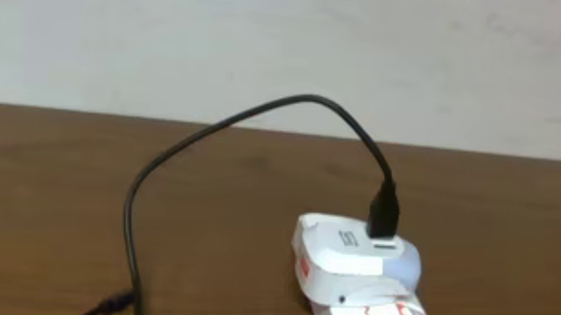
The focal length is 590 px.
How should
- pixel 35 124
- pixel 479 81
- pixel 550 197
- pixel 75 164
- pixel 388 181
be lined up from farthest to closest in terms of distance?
1. pixel 479 81
2. pixel 550 197
3. pixel 35 124
4. pixel 75 164
5. pixel 388 181

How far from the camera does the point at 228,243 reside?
42.8 centimetres

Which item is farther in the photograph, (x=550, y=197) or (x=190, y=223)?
(x=550, y=197)

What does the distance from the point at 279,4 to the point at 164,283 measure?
0.321 metres

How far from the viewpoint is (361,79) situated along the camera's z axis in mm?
638

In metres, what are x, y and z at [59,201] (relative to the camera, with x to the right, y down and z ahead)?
(-0.172, 0.034, 0.440)

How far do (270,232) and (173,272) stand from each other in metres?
0.093

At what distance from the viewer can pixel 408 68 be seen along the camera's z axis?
0.642 m

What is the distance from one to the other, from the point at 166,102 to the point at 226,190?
158 mm

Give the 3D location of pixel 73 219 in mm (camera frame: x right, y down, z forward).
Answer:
(-154, 46, 423)

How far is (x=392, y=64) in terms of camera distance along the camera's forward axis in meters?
0.637

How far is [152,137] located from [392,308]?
1.008ft

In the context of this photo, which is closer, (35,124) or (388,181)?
(388,181)

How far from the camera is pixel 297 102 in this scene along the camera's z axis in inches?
24.94

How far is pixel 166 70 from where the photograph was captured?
23.48 inches

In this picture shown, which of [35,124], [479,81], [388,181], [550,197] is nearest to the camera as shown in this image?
[388,181]

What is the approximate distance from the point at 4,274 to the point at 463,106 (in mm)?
502

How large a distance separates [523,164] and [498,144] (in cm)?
3.4

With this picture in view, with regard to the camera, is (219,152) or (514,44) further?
(514,44)

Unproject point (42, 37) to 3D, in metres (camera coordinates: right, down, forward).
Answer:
(-0.232, -0.118, 0.559)

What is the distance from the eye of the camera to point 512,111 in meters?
0.683

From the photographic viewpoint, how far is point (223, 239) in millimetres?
431

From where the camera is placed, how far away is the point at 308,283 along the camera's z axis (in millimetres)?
359
